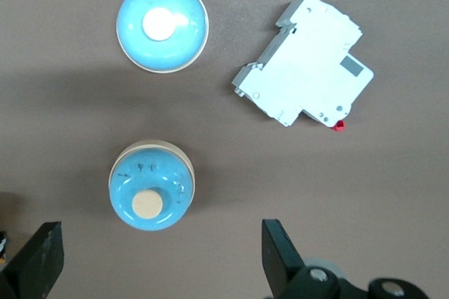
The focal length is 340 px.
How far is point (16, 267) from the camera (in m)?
0.114
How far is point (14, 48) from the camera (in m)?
0.244
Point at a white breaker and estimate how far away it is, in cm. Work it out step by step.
Location: (305, 60)
Edges: (276, 121), (349, 18)
Size in the image = sqrt((349 - 276)^2 + (121 - 18)^2) = 126 px
Actual size ≈ 7.7 cm
Distance = focal length * actual size / size in the image = 340 * 7.7 / 126 = 20.8 cm
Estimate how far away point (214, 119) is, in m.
0.252
